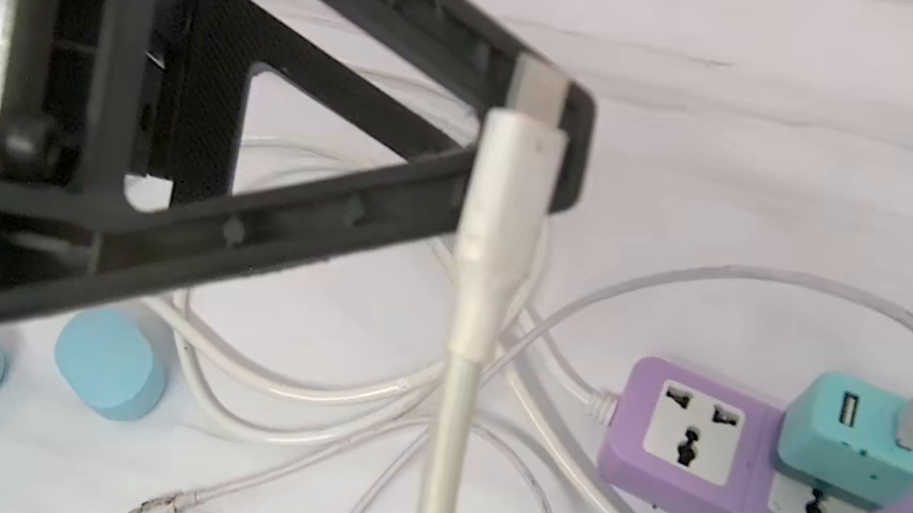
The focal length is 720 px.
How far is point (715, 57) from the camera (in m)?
0.447
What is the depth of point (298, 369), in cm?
36.9
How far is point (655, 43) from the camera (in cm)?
45.8
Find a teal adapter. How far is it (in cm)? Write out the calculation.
Pixel: (838, 437)
Edges: (841, 492), (882, 390)
Size in pixels = sqrt((882 - 841)^2 + (492 - 390)^2) = 110 px
Real size: about 3.8 cm
Distance from the camera = focal length * real size / size in pixels = 720 * 3.8 / 110 = 24.9 cm
